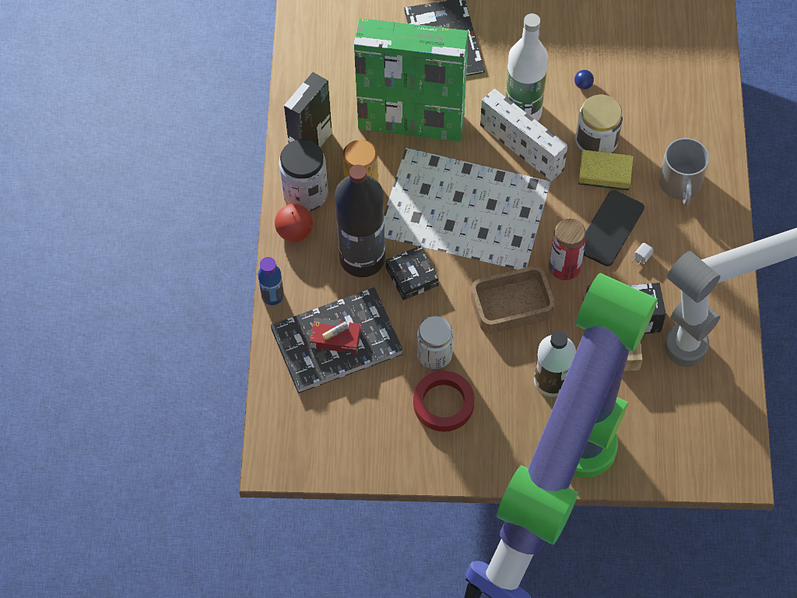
excess range of the surface at (247, 586) relative to the surface at (300, 345):
0.5m
proximity winner the bottle located at (360, 223) vs the surface at (107, 431):
The bottle located at (360, 223)
the battery located at (335, 331) camera distance:
3.2m
foreground pick, the surface at (753, 29) vs the surface at (324, 297):
The surface at (324, 297)
distance the battery located at (335, 331) to the bottle located at (360, 223):
0.2m
distance camera to the surface at (355, 347):
3.2m
distance from camera to the surface at (595, 253):
3.3m
